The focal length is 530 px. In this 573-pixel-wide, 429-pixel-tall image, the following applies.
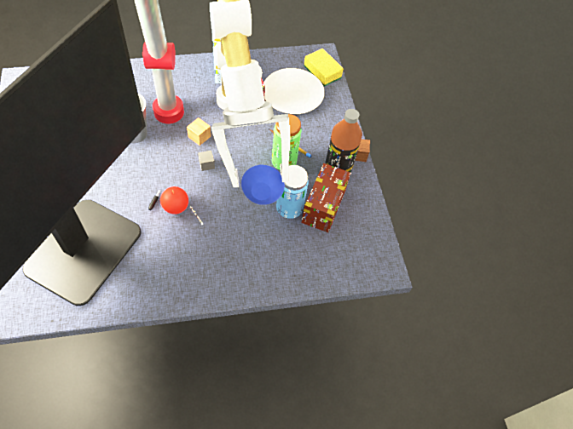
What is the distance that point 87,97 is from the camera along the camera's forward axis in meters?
0.906

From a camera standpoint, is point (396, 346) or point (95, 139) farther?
point (396, 346)

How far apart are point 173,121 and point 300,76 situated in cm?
36.9

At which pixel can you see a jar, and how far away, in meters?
(293,193), 1.121 meters

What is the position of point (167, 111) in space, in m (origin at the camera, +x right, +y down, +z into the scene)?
(-0.297, -0.256, 1.309)

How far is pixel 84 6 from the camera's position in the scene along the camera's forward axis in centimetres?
250.6

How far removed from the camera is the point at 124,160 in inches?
49.83

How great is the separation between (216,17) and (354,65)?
1.713 meters

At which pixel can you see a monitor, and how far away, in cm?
(22, 183), 84.8 cm

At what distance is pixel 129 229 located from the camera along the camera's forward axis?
115.8 centimetres

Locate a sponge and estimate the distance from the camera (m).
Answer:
[323, 67], 1.426 m

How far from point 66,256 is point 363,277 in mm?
637

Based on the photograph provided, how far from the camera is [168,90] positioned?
1257 mm

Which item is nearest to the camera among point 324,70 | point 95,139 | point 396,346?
point 95,139

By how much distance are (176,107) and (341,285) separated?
0.604 metres

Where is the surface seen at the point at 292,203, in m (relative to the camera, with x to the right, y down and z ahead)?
(0.013, -0.025, 1.152)

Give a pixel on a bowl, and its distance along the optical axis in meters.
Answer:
(263, 185), 0.947 meters

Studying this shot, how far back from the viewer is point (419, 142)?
86.82 inches

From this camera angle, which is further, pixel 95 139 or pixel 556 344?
pixel 556 344

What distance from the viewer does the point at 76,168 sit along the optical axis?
0.966 m

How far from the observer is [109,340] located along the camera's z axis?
5.513 ft
